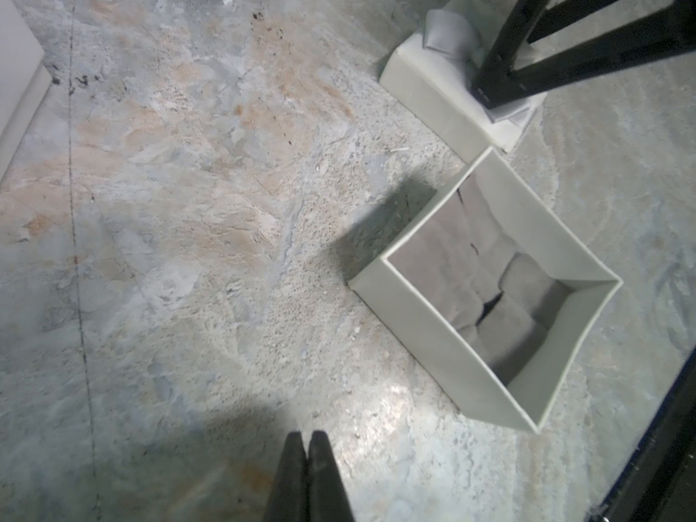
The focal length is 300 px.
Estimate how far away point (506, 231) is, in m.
0.14
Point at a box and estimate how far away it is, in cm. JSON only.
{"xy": [513, 406], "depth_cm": 9.6}
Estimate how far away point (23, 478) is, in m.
0.09
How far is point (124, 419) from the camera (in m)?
0.10
